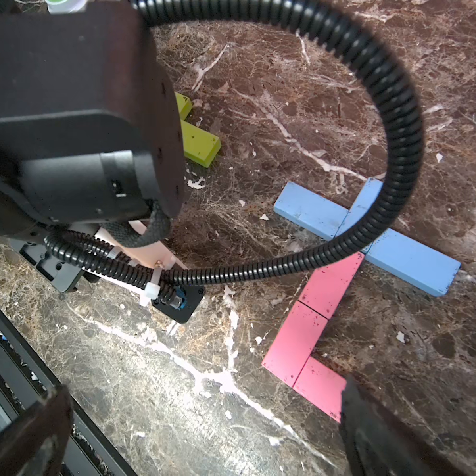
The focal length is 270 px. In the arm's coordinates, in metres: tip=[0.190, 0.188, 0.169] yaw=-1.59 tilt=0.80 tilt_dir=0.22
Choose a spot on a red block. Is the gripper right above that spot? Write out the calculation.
Red block: pixel (304, 324)
Going straight down, the gripper lands at: (247, 360)
Offset right in the picture ≈ 0.050 m
Offset up in the picture ≈ 0.029 m
Picture right, in the arm's axes = (cos(yaw), sin(yaw)) = (cos(-1.59), sin(-1.59)) = (-0.019, -1.000)
Picture up, in the arm's axes = (-sin(yaw), cos(yaw)) = (1.000, -0.019)
Move = offset right · picture right + offset up · picture up = 0.050 · (-0.019, -1.000) + 0.029 · (1.000, -0.019) = (0.028, -0.051) m
New position = tip + move = (0.190, 0.188) + (0.028, -0.051) = (0.218, 0.137) m
Distance to move = √(0.028² + (-0.051)²) = 0.058 m
Lined up (within 0.02 m)? 0.058 ≥ 0.02, so no
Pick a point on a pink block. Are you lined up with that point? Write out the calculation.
Pink block: pixel (319, 384)
Going straight down, the gripper lands at: (247, 360)
Offset right in the picture ≈ 0.058 m
Offset up in the picture ≈ -0.014 m
Picture right, in the arm's axes = (cos(yaw), sin(yaw)) = (cos(-1.59), sin(-1.59)) = (-0.019, -1.000)
Picture up, in the arm's axes = (-sin(yaw), cos(yaw)) = (1.000, -0.019)
Move = offset right · picture right + offset up · picture up = 0.058 · (-0.019, -1.000) + (-0.014) · (1.000, -0.019) = (-0.015, -0.058) m
New position = tip + move = (0.190, 0.188) + (-0.015, -0.058) = (0.175, 0.130) m
Distance to move = √((-0.015)² + (-0.058)²) = 0.060 m
Lined up (within 0.02 m)? 0.060 ≥ 0.02, so no
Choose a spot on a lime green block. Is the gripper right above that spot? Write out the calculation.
Lime green block: pixel (200, 142)
Going straight down, the gripper lands at: (247, 360)
Offset right in the picture ≈ -0.041 m
Offset up in the picture ≈ 0.208 m
Picture right, in the arm's axes = (cos(yaw), sin(yaw)) = (cos(-1.59), sin(-1.59)) = (-0.019, -1.000)
Picture up, in the arm's axes = (-sin(yaw), cos(yaw)) = (1.000, -0.019)
Move = offset right · picture right + offset up · picture up = -0.041 · (-0.019, -1.000) + 0.208 · (1.000, -0.019) = (0.209, 0.037) m
New position = tip + move = (0.190, 0.188) + (0.209, 0.037) = (0.399, 0.225) m
Distance to move = √(0.209² + 0.037²) = 0.212 m
Lined up (within 0.02 m)? 0.212 ≥ 0.02, so no
